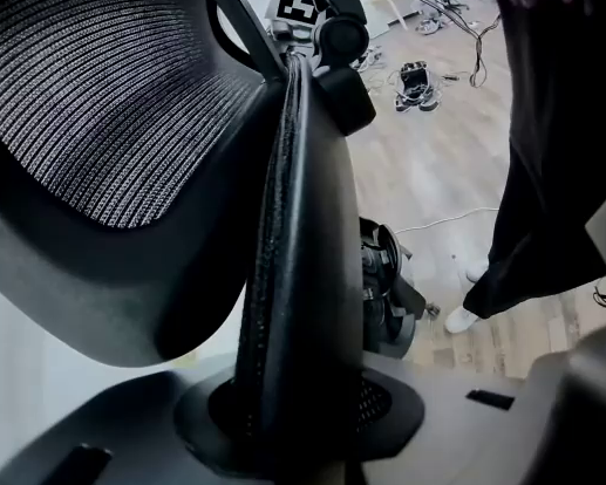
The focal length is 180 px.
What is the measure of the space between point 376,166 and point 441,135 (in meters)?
0.56

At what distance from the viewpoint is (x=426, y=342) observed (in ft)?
2.43

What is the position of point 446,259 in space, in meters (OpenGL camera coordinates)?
(0.781, -0.082, -0.823)

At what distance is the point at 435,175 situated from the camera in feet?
3.25

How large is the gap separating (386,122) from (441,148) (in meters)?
0.61

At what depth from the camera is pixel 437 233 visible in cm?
89.3

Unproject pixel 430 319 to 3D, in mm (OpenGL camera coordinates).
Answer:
(677, -393, -773)

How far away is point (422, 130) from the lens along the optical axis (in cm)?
113.6

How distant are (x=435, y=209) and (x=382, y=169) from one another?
0.53 metres

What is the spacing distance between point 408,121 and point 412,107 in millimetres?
202

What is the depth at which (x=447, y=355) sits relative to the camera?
0.64 metres

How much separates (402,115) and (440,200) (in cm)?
95.0

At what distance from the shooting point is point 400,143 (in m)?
1.24

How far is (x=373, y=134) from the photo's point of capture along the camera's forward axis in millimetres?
1445

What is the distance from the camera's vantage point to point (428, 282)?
0.85 metres

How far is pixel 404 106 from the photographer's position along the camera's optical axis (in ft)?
4.28

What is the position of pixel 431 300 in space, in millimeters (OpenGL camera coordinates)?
(690, -299, -802)
